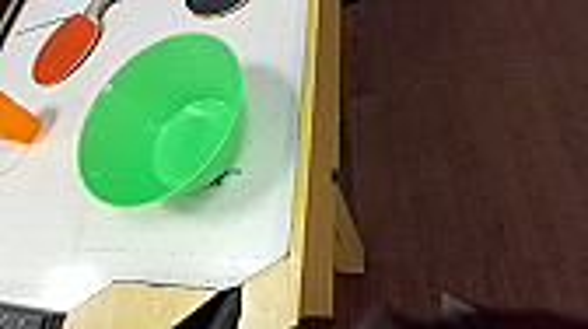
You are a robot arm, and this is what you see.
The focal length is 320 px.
Operator: How far away does the orange bowl at [15, 117] sit from the point where this was shot, in mm? Leave out the unit.
Robot: 495
Operator: For my lab report, what is the width of the green bowl at [162, 117], in mm? Leave out the unit.
Robot: 177
